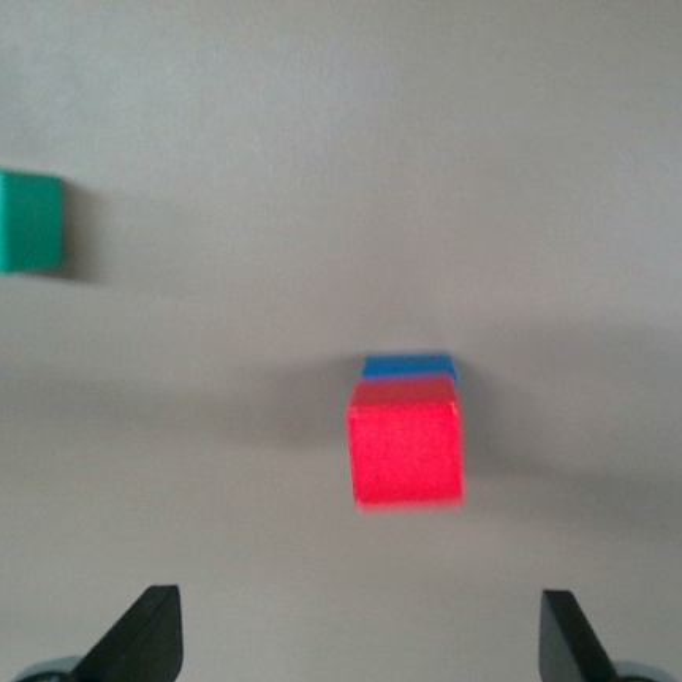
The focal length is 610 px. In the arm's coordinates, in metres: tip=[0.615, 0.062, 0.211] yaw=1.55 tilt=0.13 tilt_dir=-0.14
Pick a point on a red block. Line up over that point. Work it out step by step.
Red block: at (407, 450)
Where the gripper would land: (385, 448)
Offset right in the image: about 0.010 m
Offset up in the image: about -0.001 m
Image right, in the arm's axes = (cos(yaw), sin(yaw)) = (cos(1.55), sin(1.55)) = (0.021, 1.000)
Image up, in the arm's axes = (-sin(yaw), cos(yaw)) = (-1.000, 0.021)
Move = offset right * image right + offset up * image up = 0.010 * (0.021, 1.000) + (-0.001) * (-1.000, 0.021) = (0.001, 0.010) m
Target = tip + move = (0.615, 0.062) + (0.001, 0.010) = (0.616, 0.072) m
Length of the move = sqrt(0.001^2 + 0.010^2) = 0.010 m
Lined up before the move (within 0.02 m)? 0.010 < 0.02, so yes
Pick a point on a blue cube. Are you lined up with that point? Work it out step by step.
Blue cube: at (410, 366)
Where the gripper would land: (385, 448)
Offset right in the image: about 0.011 m
Offset up in the image: about 0.024 m
Image right, in the arm's axes = (cos(yaw), sin(yaw)) = (cos(1.55), sin(1.55)) = (0.021, 1.000)
Image up, in the arm's axes = (-sin(yaw), cos(yaw)) = (-1.000, 0.021)
Move = offset right * image right + offset up * image up = 0.011 * (0.021, 1.000) + 0.024 * (-1.000, 0.021) = (-0.024, 0.012) m
Target = tip + move = (0.615, 0.062) + (-0.024, 0.012) = (0.591, 0.074) m
Length of the move = sqrt((-0.024)^2 + 0.012^2) = 0.027 m
Lined up (within 0.02 m)? 0.027 >= 0.02, so no
